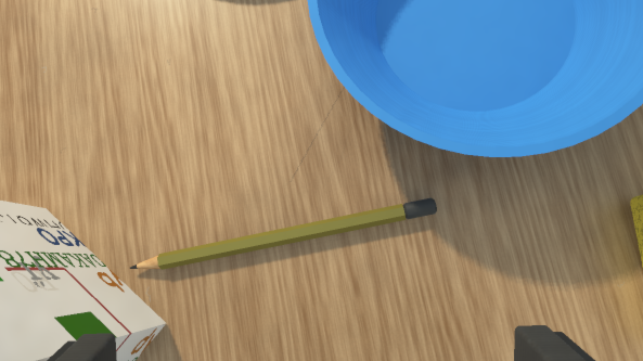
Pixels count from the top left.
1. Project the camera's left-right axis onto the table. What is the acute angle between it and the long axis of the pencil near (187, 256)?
11 deg
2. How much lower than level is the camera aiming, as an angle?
79 deg
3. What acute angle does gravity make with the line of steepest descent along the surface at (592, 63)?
36 deg
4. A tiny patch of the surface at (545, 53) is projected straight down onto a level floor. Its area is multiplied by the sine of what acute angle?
90 deg
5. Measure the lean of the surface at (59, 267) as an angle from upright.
0 deg
